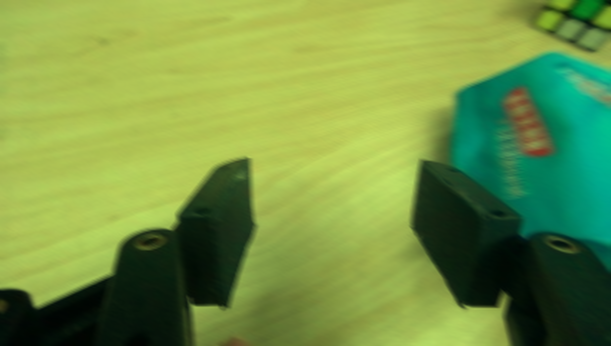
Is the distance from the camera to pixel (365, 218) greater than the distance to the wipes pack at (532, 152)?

yes

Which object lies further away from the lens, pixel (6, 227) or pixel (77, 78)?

Pixel (77, 78) is farther.

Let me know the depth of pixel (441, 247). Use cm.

I'd estimate 8.7 centimeters.

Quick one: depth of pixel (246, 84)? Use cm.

About 21.0 centimeters.

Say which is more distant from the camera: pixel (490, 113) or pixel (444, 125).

pixel (444, 125)

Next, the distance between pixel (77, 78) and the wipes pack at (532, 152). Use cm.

About 25.7 centimeters, straight-line.

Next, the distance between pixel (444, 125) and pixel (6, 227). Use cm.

Approximately 24.6 centimeters.

